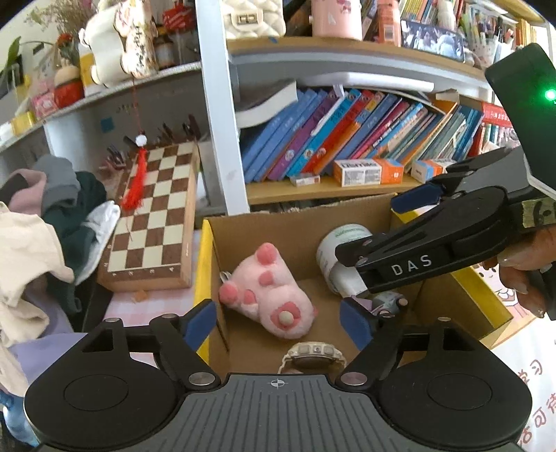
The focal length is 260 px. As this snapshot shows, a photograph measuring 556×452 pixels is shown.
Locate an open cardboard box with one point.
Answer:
(209, 250)

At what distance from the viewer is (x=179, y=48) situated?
0.380 metres

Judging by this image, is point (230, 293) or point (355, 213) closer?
point (230, 293)

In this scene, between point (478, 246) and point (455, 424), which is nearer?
point (455, 424)

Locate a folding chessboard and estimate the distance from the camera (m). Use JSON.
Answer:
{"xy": [152, 216], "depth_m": 0.365}

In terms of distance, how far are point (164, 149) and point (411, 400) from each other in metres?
0.513

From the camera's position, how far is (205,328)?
118mm

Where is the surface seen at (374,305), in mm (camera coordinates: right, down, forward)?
(103, 71, 262)

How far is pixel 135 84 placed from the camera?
35.7cm

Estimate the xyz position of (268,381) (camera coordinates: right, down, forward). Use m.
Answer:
(-0.003, 0.037, 0.060)

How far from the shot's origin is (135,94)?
21.87 inches

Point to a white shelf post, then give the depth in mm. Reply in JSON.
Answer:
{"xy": [222, 139], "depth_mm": 395}

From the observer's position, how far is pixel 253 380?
6.0 centimetres

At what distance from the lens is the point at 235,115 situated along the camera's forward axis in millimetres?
412

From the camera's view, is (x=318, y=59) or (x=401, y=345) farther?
(x=318, y=59)

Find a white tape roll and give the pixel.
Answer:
(333, 257)

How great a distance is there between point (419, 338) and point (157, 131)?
0.739 m

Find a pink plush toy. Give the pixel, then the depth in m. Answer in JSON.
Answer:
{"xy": [267, 291], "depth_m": 0.260}

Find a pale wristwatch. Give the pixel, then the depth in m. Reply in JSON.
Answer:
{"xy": [312, 357], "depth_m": 0.216}

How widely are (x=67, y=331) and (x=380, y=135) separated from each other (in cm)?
65.7

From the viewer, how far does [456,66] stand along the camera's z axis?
34.8cm

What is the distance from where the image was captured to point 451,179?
0.162 m

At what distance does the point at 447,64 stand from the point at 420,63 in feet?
0.243
